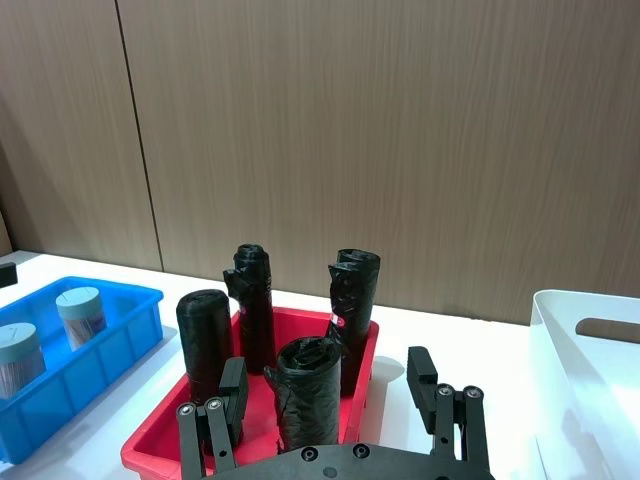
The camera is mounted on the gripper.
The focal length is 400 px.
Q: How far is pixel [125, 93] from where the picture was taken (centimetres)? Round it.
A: around 65 cm
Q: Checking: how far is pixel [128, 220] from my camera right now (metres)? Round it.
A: around 0.74 m
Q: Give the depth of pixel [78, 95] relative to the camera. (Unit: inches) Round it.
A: around 27 in
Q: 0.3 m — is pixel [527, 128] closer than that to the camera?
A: no
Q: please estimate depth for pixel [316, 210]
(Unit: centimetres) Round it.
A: around 62 cm
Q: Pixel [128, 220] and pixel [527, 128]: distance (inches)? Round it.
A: around 27 in
